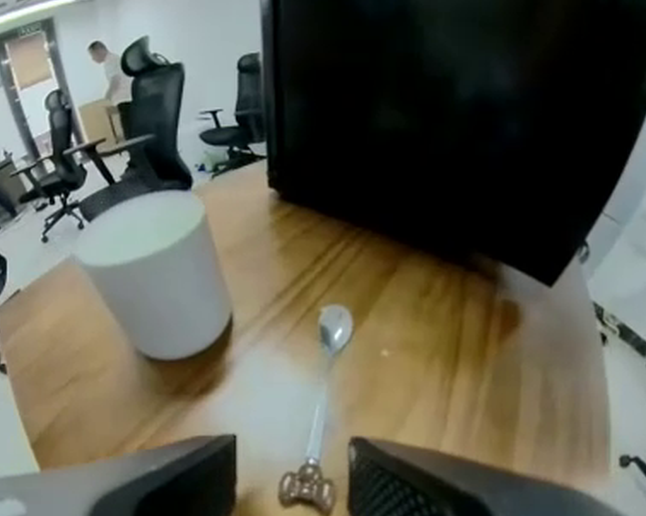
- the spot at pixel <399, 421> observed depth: 13.9 centimetres.
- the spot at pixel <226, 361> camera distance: 16.2 centimetres.
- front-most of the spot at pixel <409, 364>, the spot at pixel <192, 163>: The spot at pixel <409, 364>.
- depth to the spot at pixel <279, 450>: 11.8 centimetres.
